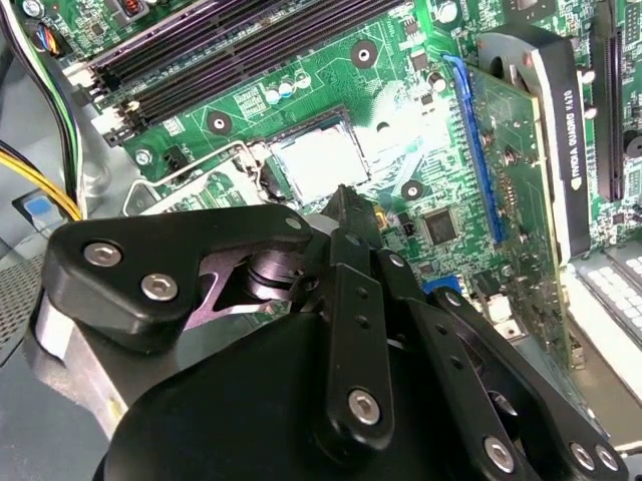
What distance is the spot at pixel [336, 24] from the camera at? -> approximately 166 mm
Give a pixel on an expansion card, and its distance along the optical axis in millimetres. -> [562, 150], 130 mm
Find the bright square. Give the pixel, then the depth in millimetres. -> [319, 161], 199 mm
